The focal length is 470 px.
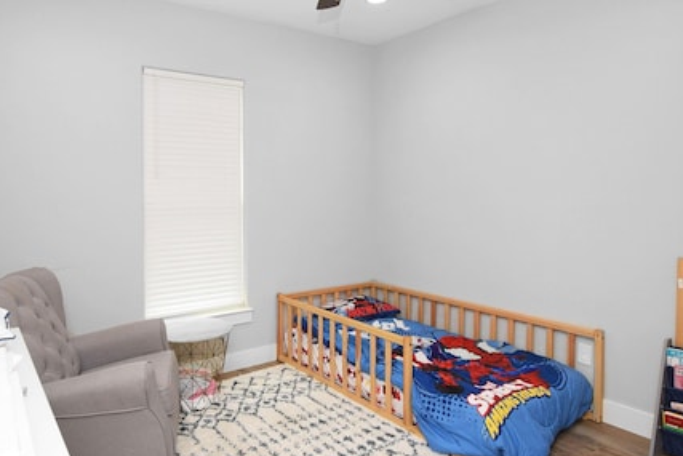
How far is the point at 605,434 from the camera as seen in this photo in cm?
279

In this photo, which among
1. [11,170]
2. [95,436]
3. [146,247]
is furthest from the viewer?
[146,247]

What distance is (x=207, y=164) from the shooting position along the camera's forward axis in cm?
325

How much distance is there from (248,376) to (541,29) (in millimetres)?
3009

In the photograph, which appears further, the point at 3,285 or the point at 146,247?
the point at 146,247

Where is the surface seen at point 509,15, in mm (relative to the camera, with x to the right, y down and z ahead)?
(1092, -1414, 3260)

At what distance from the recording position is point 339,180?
4.03 metres

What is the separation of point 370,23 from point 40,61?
2310mm

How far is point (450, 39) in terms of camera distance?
363 centimetres

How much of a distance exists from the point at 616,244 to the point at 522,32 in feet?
4.78

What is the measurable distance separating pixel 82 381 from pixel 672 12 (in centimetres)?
335

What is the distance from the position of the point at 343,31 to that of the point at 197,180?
1704 millimetres

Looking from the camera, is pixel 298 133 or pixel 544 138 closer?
pixel 544 138

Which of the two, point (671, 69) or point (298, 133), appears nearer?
point (671, 69)

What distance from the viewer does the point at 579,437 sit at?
274 centimetres

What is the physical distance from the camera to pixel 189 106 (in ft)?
10.3

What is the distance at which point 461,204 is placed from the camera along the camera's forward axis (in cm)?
362

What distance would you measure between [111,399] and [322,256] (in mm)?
2303

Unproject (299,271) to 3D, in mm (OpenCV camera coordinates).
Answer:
(-354, 349, 3803)

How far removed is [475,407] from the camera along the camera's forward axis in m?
2.44

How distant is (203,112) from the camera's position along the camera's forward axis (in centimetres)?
322

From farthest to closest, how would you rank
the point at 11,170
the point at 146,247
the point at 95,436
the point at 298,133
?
the point at 298,133 > the point at 146,247 > the point at 11,170 > the point at 95,436

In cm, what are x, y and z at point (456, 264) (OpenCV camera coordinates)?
(85, 28, 367)
